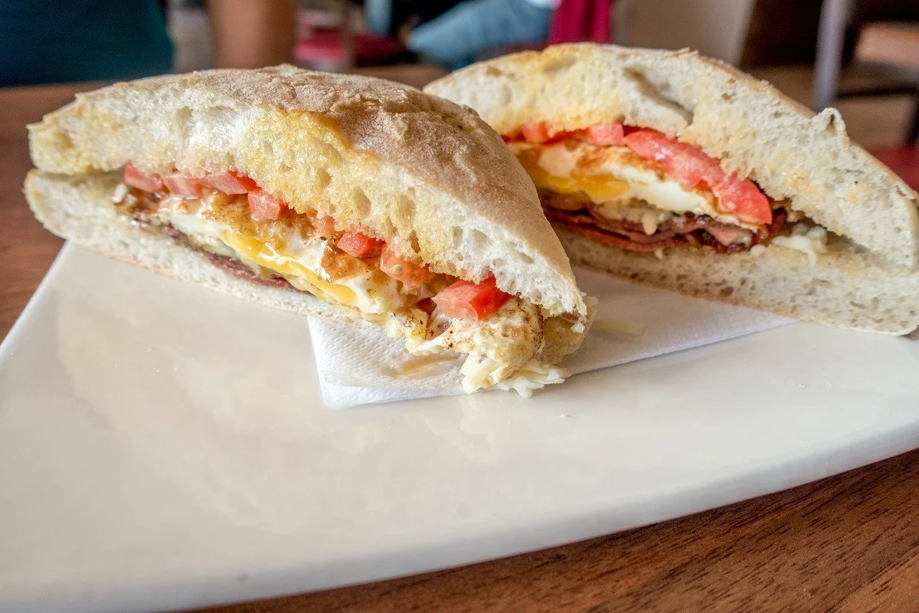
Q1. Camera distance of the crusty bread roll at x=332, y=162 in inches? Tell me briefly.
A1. It's 8.3 in away.

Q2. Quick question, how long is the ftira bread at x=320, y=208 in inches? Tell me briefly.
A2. Roughly 5.6 in at its longest.

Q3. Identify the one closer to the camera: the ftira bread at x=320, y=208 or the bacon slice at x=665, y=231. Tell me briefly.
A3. I'd say the ftira bread.

